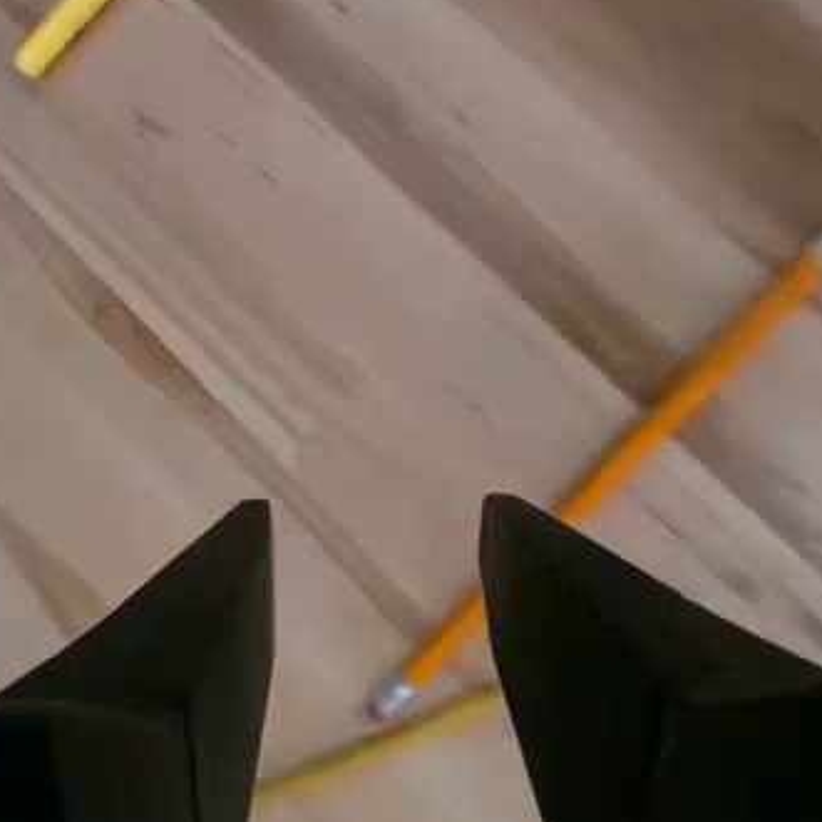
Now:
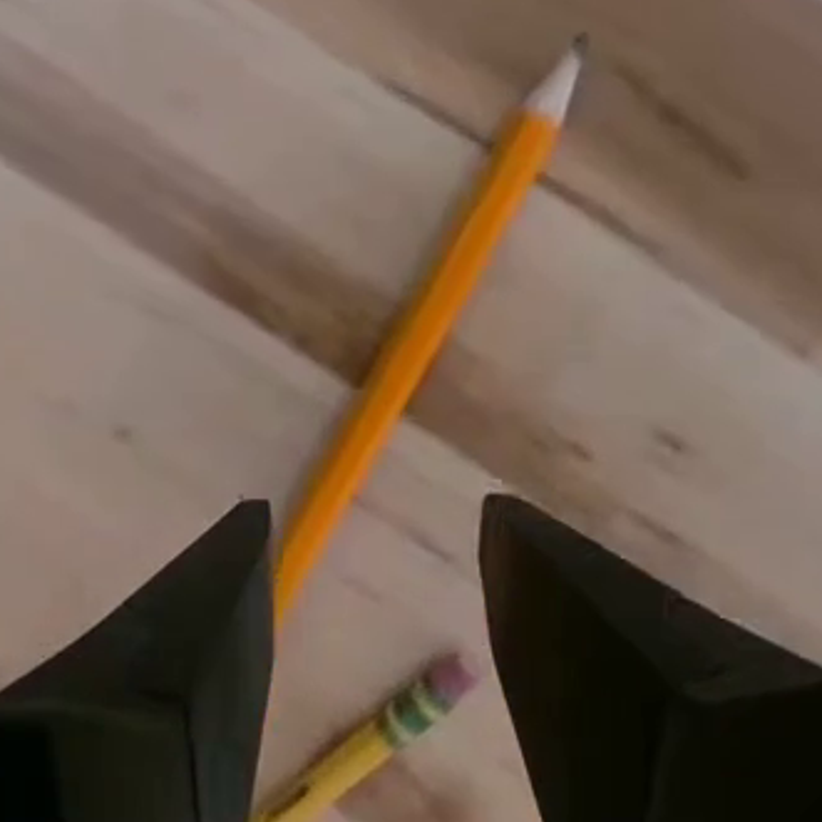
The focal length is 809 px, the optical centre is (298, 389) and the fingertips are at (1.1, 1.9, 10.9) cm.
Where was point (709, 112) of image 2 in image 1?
out of view
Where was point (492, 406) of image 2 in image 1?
[738, 443]
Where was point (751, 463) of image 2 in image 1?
out of view
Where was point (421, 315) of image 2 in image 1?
[698, 373]
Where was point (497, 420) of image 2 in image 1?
[740, 454]
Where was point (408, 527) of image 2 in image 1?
[657, 513]
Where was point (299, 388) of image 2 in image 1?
[603, 405]
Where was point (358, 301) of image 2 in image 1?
[656, 355]
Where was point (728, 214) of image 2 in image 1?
out of view
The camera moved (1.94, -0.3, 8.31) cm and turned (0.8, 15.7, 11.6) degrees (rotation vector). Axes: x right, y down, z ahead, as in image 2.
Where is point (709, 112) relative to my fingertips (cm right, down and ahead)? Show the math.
Match in image 1: out of view, so can't triangulate
Estimated depth ≈ 12.2 cm
Right of the camera = (x - centre x) · depth / focal length = (709 - 298) · 12.2 / 809 = 6.2 cm
Down from the camera = (y - centre y) · depth / focal length = (112 - 389) · 12.2 / 809 = -4.2 cm
Offset = (right, down, depth) - fingertips = (6.2, -4.2, 12.2) - (1.1, 1.9, 10.9) = (5.1, -6.1, 1.3) cm
If I closed now, would that point be between the fingertips? no
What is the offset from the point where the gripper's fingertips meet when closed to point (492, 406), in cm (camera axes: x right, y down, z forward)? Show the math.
Match in image 1: (738, 443)
Lens distortion: small
Without the rotation = (738, 443) rotated by (-0.8, -15.7, -11.6) degrees = (486, 389)
Shift in y = 389 - 406 = -17 px
Pixels from centre = 389 - 389 = 0 px
Depth = (focal length · move down - pixels from centre · move ahead) / shift = (809 · (-0.3) - 0 · 8.31) / (-17) = (-242.7 - 0) / (-17) = -242.7 / (-17) = 14.3 cm
Right of the camera = (x - centre x) · depth / focal length = (492 - 298) · 14.3 / 809 = 3.4 cm
Down from the camera = (y - centre y) · depth / focal length = (406 - 389) · 14.3 / 809 = 0.3 cm
Offset = (right, down, depth) - fingertips = (3.4, 0.3, 14.3) - (1.1, 1.9, 10.9) = (2.3, -1.6, 3.4) cm
If I closed now, would that point be between the fingertips? no
